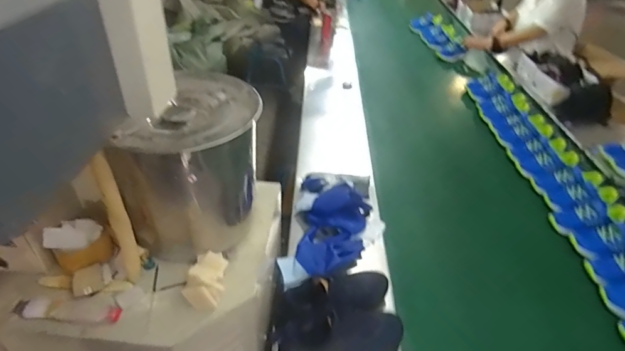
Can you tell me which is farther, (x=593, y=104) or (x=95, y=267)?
(x=593, y=104)

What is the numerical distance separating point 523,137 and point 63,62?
56.60 inches

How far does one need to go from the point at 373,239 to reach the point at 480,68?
5.234ft

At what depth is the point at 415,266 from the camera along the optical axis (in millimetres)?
1229

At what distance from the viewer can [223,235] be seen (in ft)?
2.385

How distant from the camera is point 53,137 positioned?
0.312 m

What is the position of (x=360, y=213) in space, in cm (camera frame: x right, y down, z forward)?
(12.7, 10.1, 103.6)

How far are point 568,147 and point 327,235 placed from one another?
3.019 feet

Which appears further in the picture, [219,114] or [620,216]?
[620,216]

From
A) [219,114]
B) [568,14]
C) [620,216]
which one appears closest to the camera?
[219,114]

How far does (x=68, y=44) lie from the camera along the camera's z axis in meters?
0.312

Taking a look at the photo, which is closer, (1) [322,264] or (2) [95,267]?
(2) [95,267]

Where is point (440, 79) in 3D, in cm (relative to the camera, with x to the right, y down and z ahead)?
(61.4, -46.0, 187.9)

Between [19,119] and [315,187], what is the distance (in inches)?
34.60

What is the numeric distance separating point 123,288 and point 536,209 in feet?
3.605

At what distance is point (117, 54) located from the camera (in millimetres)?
382

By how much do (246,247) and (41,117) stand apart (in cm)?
47.4

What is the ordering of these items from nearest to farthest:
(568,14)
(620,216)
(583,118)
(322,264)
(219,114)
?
(219,114) → (322,264) → (620,216) → (583,118) → (568,14)

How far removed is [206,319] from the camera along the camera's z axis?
0.615 meters

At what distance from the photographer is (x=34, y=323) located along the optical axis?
1.915 ft

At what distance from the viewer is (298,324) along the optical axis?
2.349 ft

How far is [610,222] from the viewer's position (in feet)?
3.402

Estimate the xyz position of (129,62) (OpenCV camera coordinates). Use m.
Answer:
(-0.183, -0.114, 0.392)
